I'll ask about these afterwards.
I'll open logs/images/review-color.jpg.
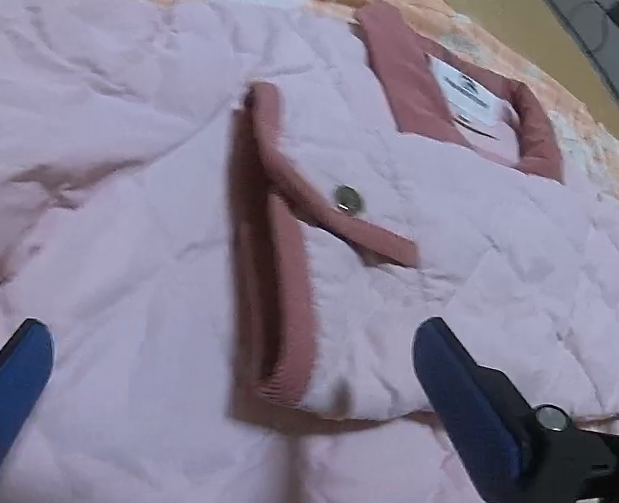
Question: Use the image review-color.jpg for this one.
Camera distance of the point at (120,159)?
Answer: ~162 mm

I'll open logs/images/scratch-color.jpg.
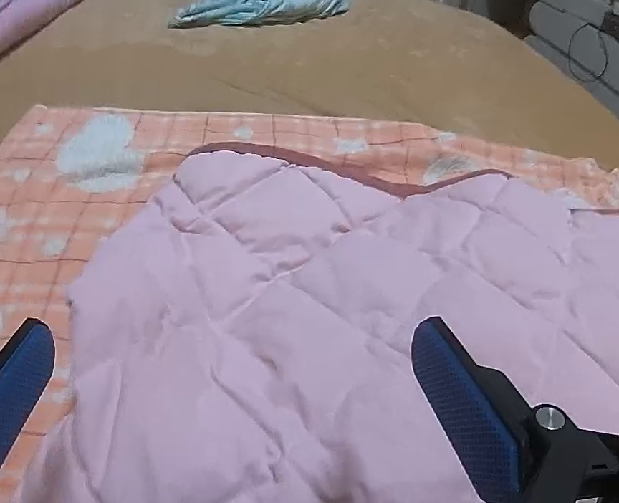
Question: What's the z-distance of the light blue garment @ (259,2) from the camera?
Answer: ~811 mm

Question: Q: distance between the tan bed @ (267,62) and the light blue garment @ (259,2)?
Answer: ~256 mm

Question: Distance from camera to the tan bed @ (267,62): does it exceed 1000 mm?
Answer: No

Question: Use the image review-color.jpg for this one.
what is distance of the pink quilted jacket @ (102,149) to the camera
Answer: ~158 mm

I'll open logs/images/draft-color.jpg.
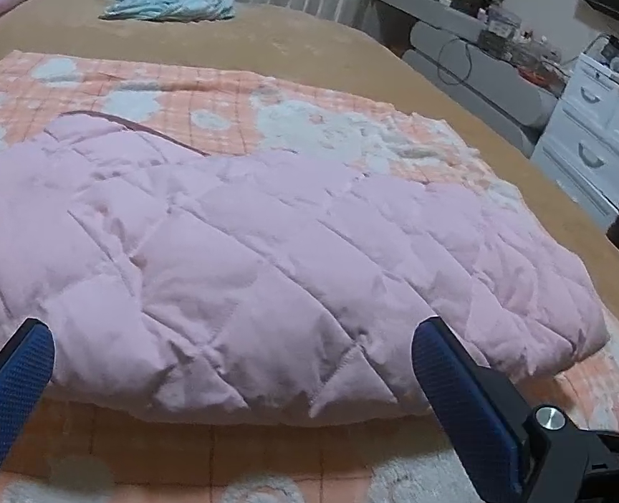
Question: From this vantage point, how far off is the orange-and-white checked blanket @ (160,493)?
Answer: ~249 mm

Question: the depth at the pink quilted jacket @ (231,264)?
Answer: ~263 mm

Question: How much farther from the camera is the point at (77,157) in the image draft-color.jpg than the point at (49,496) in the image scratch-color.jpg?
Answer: 180 mm

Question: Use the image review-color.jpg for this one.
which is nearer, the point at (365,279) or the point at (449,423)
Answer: The point at (449,423)

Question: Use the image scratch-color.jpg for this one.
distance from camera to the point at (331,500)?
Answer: ~145 mm

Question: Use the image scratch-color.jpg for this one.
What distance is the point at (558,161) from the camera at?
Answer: ~547 mm

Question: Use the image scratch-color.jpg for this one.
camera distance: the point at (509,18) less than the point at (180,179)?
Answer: No

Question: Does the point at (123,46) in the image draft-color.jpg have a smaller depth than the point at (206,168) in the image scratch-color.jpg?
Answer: No

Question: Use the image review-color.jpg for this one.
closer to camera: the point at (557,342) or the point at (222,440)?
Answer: The point at (222,440)

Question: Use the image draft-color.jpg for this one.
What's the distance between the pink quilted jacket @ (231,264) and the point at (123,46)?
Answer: ~809 mm

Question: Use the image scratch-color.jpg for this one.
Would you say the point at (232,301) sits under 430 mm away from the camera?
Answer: Yes

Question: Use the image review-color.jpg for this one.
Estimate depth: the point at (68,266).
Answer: ~139 mm

